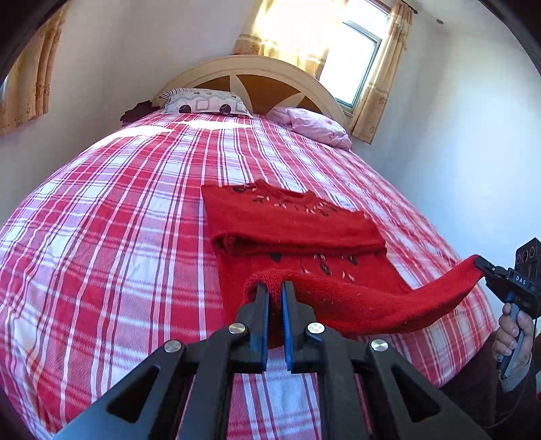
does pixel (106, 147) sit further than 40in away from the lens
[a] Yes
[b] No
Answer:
b
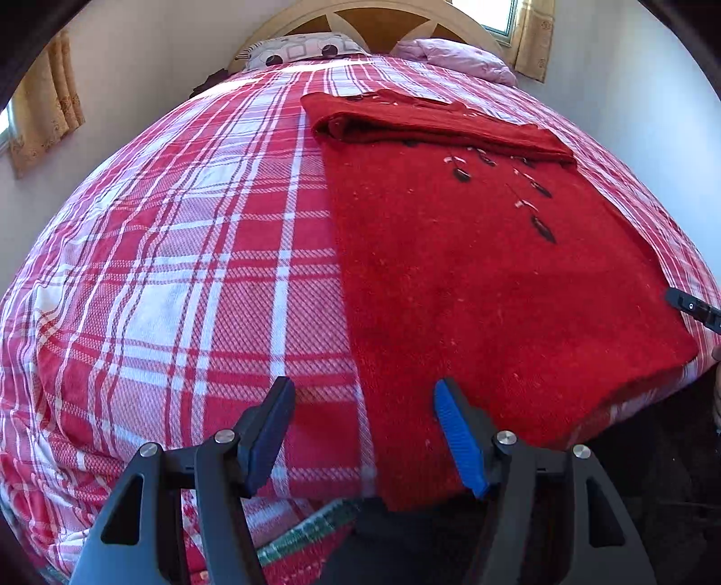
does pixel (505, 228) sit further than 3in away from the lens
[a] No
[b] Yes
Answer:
b
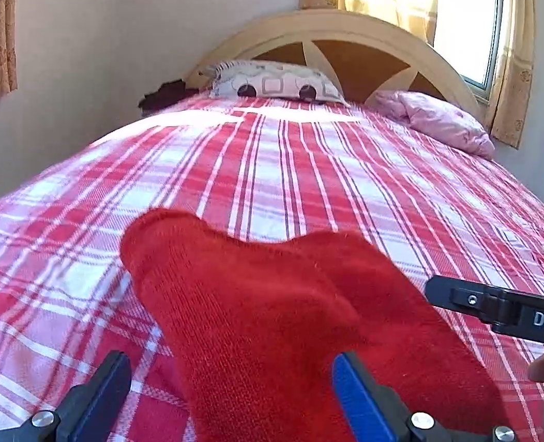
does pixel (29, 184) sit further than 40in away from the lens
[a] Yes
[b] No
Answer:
b
